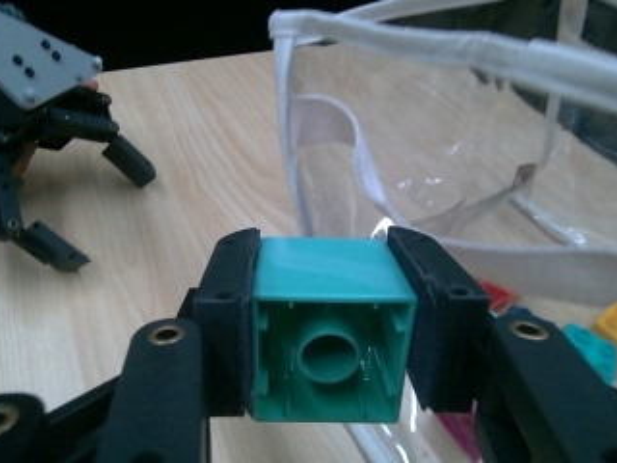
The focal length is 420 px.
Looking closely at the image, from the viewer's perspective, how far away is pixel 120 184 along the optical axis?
12.94 inches

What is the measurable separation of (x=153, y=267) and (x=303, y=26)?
0.597 feet

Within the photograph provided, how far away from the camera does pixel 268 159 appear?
1.229 feet

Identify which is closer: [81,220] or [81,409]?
[81,409]

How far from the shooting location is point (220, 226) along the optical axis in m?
0.313

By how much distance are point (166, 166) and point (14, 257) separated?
0.133 meters

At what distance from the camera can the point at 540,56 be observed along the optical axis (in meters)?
0.119

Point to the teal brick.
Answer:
(334,328)

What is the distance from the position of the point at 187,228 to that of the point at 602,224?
0.352 metres

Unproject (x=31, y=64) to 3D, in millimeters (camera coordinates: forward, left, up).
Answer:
(207, 142, 86)

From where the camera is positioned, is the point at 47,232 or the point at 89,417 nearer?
the point at 89,417

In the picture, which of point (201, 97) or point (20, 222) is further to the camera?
point (201, 97)

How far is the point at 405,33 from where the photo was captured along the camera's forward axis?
0.489ft

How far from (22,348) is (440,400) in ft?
0.801

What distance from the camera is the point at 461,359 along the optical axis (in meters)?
0.075

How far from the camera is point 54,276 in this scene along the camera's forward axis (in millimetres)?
264

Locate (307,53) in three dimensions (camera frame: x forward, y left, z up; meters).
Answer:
(0.185, 0.001, 0.079)

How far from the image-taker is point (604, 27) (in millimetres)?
214
